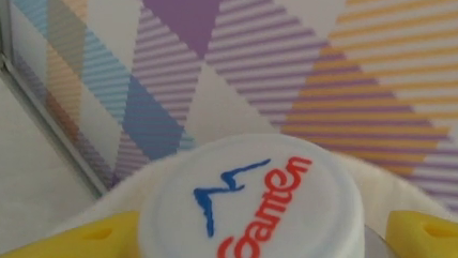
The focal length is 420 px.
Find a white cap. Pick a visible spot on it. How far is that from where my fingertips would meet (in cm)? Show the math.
Where the fingertips would meet: pixel (268, 234), depth ~ 9.3 cm
White cap: pixel (250, 231), depth ~ 6.8 cm
Ahead = object depth - fingertip depth = 6.8 - 9.3 = -2.5 cm
Right of the fingertips ~ -0.3 cm
Down from the fingertips ~ -1.0 cm
Straight-line distance = sqrt(ahead**2 + right**2 + down**2) = sqrt((-2.5)**2 + (-0.3)**2 + (-1.0)**2) = 2.7 cm
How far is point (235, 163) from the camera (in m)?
0.080
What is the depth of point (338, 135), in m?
0.279
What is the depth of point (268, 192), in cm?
7.4
